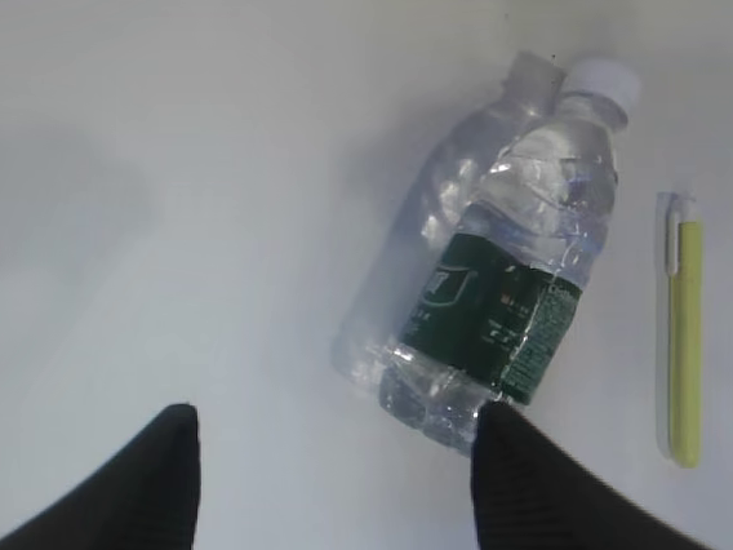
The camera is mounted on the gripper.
Would you disagree or agree with calling it a mistake to say the bottle near (511, 275) is right of the gripper from the camera's view?

disagree

Answer true or false: in the wrist camera view, the gripper is to the right of the bottle near (511, 275).

false

